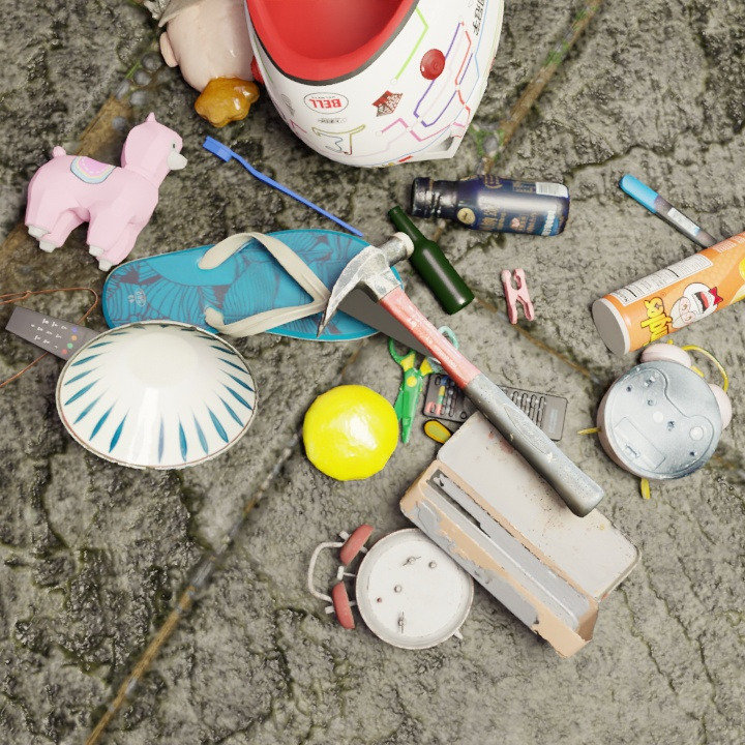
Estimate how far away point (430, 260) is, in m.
0.94
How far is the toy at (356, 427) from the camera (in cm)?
92.1
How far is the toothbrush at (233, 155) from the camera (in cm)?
95.9
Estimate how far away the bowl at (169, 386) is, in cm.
88.1
